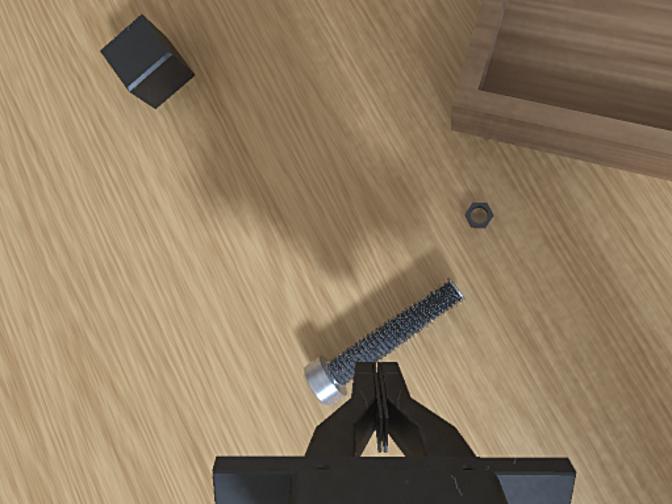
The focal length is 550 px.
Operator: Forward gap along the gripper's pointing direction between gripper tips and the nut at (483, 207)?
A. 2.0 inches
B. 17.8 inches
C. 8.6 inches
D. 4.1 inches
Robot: A. 2.0 inches
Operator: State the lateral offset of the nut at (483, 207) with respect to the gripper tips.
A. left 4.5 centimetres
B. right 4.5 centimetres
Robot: B. right 4.5 centimetres
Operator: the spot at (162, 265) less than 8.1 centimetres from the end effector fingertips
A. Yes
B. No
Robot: B. No
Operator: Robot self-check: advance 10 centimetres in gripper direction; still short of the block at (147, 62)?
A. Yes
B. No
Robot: B. No
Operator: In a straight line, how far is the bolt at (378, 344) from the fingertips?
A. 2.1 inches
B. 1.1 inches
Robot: B. 1.1 inches
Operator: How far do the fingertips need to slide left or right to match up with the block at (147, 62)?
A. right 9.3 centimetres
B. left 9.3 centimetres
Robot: B. left 9.3 centimetres
